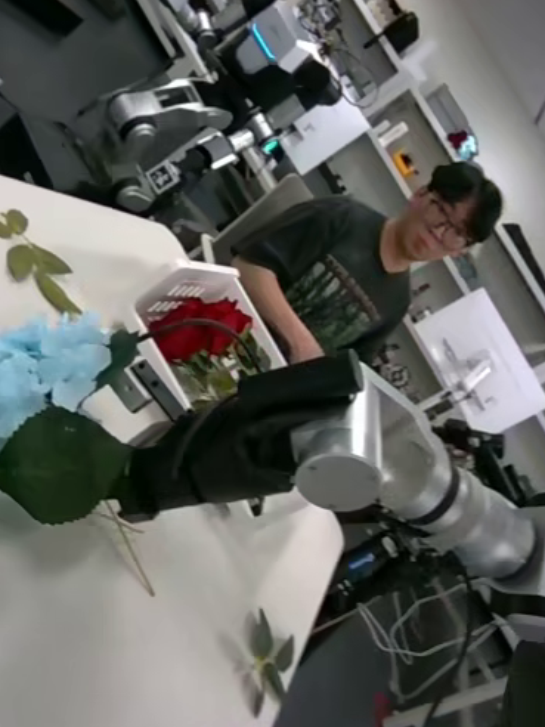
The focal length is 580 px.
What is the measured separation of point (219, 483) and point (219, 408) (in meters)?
0.060

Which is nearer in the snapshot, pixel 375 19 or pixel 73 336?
pixel 73 336

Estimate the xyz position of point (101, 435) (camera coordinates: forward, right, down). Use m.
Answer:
(0.448, -0.134, 0.056)

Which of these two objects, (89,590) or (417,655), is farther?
(417,655)

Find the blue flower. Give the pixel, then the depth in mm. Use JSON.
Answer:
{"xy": [3, 370], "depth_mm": 418}

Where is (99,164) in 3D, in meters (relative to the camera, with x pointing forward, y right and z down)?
(2.353, -0.709, -0.815)

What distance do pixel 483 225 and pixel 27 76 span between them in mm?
2584

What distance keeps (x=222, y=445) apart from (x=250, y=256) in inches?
38.83

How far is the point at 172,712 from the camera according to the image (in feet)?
1.654

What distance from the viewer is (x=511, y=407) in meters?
2.952

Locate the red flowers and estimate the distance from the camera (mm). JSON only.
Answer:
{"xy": [204, 327], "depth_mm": 807}

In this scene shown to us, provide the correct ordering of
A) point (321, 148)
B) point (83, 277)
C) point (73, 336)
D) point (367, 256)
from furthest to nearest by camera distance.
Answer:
point (321, 148) > point (367, 256) > point (83, 277) > point (73, 336)

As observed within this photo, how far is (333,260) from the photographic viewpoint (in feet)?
4.573

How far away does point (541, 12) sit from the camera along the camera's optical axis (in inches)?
165.54

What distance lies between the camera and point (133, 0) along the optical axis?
5417 mm

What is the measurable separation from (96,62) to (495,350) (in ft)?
10.694

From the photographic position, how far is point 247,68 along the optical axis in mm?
2138

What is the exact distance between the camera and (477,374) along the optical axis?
9.558 ft

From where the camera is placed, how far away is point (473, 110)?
5.455 metres
